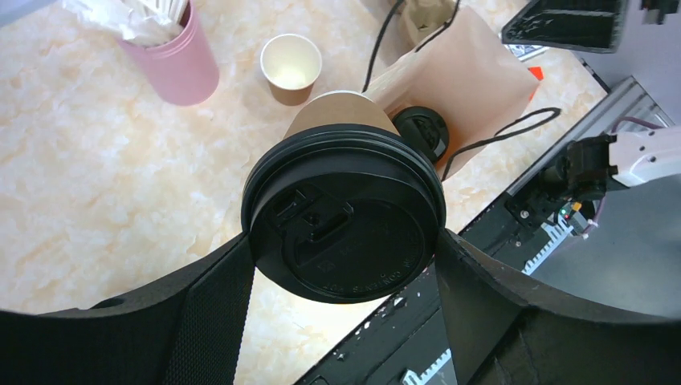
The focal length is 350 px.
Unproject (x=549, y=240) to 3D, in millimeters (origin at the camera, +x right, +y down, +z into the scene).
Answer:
(357, 84, 604)

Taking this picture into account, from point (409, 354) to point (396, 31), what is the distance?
56.0 cm

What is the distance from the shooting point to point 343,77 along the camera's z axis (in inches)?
23.92

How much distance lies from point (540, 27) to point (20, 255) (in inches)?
26.39

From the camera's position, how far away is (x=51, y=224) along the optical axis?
0.49 metres

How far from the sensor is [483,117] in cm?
39.4

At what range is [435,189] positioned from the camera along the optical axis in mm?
138

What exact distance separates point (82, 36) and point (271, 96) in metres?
0.31

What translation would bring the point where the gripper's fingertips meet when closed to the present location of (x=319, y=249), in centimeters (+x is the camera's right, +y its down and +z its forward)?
(-1.1, 0.4, -0.6)

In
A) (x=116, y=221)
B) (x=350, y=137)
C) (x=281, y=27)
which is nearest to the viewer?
(x=350, y=137)

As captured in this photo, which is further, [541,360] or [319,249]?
[319,249]

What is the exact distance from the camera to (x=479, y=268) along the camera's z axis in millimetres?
99

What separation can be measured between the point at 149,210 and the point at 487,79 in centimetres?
49.2

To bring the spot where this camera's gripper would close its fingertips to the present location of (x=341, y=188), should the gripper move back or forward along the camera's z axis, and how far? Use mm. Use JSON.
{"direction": "back", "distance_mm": 21}

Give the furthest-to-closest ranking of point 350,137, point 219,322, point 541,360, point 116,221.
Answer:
point 116,221
point 350,137
point 219,322
point 541,360

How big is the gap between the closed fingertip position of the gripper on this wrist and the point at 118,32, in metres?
0.35

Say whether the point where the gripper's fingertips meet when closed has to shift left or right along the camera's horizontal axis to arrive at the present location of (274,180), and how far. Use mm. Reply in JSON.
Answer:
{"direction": "left", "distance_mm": 27}

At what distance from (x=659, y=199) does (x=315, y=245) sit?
31.61 inches

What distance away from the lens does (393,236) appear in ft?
0.46

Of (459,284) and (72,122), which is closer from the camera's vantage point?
(459,284)

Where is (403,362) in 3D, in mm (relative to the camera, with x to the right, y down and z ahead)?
(88, 259, 527)

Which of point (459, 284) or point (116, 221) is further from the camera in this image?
point (116, 221)

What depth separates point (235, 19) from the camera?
597mm

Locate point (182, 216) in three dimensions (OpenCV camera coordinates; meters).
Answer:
(-0.247, 0.036, 0.522)

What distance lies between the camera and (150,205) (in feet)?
1.70

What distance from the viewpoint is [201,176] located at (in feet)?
1.76

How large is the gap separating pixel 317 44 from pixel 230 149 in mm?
243
